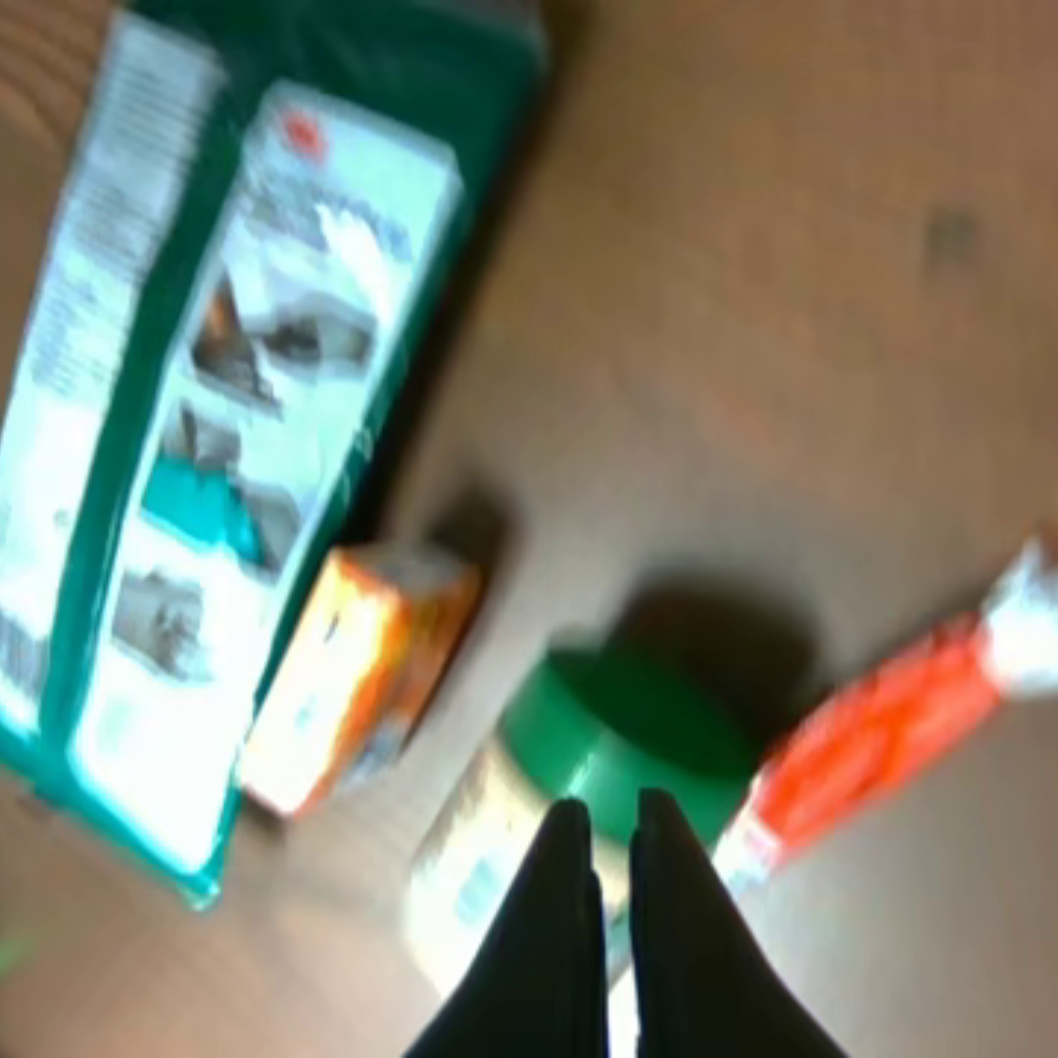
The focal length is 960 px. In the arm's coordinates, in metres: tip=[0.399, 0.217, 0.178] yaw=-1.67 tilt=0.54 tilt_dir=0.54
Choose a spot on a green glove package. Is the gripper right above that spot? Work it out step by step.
Green glove package: at (301, 121)
Going straight down, the gripper lands at: (819, 648)
Error right in the image: about -0.137 m
Error up in the image: about 0.148 m
Image right, in the arm's axes = (cos(yaw), sin(yaw)) = (cos(-1.67), sin(-1.67)) = (-0.099, -0.995)
Image up, in the arm's axes = (-sin(yaw), cos(yaw)) = (0.995, -0.099)
Move = error right * image right + error up * image up = -0.137 * (-0.099, -0.995) + 0.148 * (0.995, -0.099) = (0.161, 0.122) m
New position = tip + move = (0.399, 0.217) + (0.161, 0.122) = (0.560, 0.339) m
Length of the move = sqrt(0.161^2 + 0.122^2) = 0.202 m
Lined up (within 0.02 m)? 0.202 >= 0.02, so no
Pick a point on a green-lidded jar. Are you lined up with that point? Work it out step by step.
Green-lidded jar: at (609, 733)
Going straight down, the gripper lands at: (819, 648)
Error right in the image: about -0.043 m
Error up in the image: about -0.016 m
Image right, in the arm's axes = (cos(yaw), sin(yaw)) = (cos(-1.67), sin(-1.67)) = (-0.099, -0.995)
Image up, in the arm's axes = (-sin(yaw), cos(yaw)) = (0.995, -0.099)
Move = error right * image right + error up * image up = -0.043 * (-0.099, -0.995) + (-0.016) * (0.995, -0.099) = (-0.012, 0.044) m
New position = tip + move = (0.399, 0.217) + (-0.012, 0.044) = (0.387, 0.261) m
Length of the move = sqrt((-0.012)^2 + 0.044^2) = 0.046 m
Lined up (within 0.02 m)? 0.046 >= 0.02, so no
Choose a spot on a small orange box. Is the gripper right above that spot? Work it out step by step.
Small orange box: at (395, 592)
Going straight down, the gripper lands at: (819, 648)
Error right in the image: about -0.111 m
Error up in the image: about 0.015 m
Image right, in the arm's axes = (cos(yaw), sin(yaw)) = (cos(-1.67), sin(-1.67)) = (-0.099, -0.995)
Image up, in the arm's axes = (-sin(yaw), cos(yaw)) = (0.995, -0.099)
Move = error right * image right + error up * image up = -0.111 * (-0.099, -0.995) + 0.015 * (0.995, -0.099) = (0.026, 0.109) m
New position = tip + move = (0.399, 0.217) + (0.026, 0.109) = (0.425, 0.326) m
Length of the move = sqrt(0.026^2 + 0.109^2) = 0.112 m
Lined up (within 0.02 m)? 0.112 >= 0.02, so no
